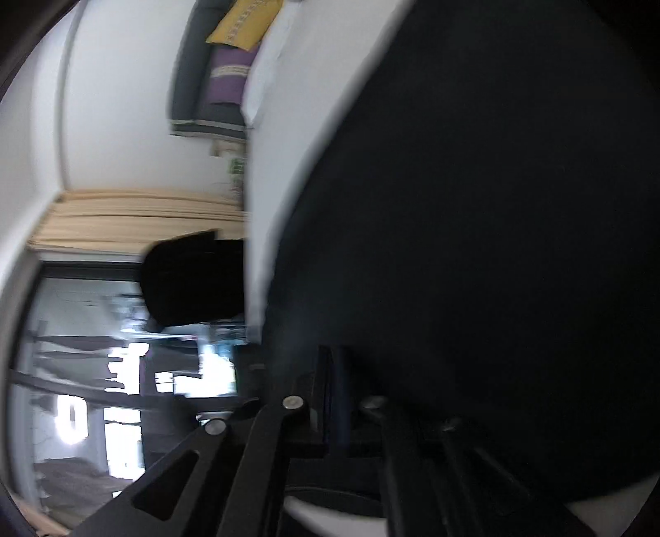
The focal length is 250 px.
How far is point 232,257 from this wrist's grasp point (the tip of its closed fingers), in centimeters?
134.1

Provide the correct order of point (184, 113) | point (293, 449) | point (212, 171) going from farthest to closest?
point (212, 171) > point (184, 113) > point (293, 449)

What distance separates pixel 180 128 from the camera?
1268mm

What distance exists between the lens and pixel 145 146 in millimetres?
1319

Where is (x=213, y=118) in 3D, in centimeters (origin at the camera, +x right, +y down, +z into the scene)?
(-79.2, -109.3, 128.6)

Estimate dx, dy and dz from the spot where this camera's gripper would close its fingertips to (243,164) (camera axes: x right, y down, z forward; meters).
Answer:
(-0.653, -0.902, 1.482)

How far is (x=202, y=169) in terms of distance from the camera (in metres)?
1.66

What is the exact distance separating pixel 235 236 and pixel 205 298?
0.55 metres

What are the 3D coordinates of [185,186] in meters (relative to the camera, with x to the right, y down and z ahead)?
(-1.198, -0.792, 1.697)

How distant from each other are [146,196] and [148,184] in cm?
17.1

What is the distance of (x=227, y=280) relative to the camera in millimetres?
1304

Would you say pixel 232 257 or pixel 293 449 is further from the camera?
pixel 232 257

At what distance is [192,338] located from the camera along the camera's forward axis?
7.400 feet

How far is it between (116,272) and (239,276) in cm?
97.7

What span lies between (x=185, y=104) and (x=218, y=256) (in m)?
1.07

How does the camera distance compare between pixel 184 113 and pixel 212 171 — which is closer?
pixel 184 113

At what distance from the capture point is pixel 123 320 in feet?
5.79

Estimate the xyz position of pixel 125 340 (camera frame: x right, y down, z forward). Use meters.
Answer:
(-2.027, 0.530, 1.834)

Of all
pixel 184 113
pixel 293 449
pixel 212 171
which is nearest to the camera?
pixel 293 449

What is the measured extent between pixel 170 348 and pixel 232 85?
2.27 metres

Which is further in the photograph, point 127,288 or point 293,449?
point 127,288

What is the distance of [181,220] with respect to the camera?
4.943 ft

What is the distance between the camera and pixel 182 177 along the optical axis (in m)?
1.63

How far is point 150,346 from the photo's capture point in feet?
6.52

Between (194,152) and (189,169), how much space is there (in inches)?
5.75

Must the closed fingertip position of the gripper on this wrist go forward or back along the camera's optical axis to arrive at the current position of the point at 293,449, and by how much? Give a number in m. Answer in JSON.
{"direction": "back", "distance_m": 0.063}
